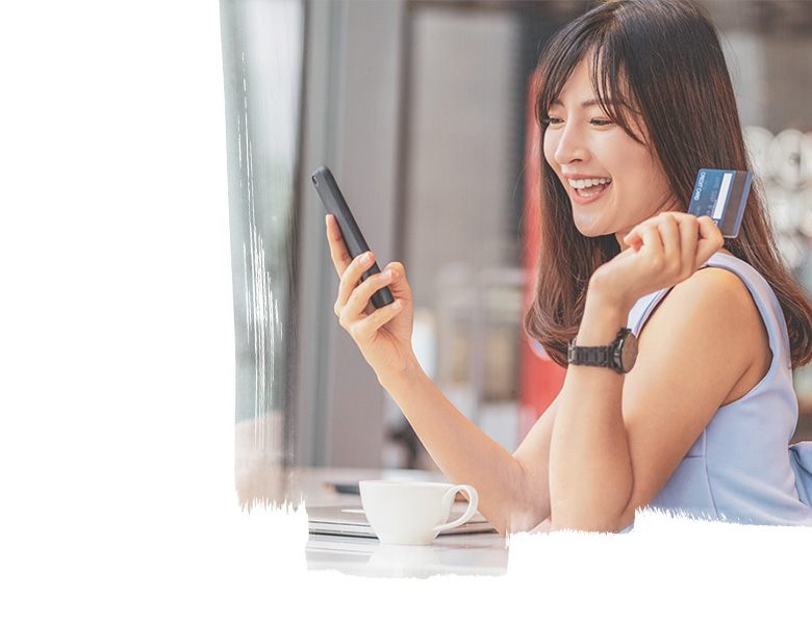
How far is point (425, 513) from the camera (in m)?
1.772
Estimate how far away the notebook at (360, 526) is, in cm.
189.7
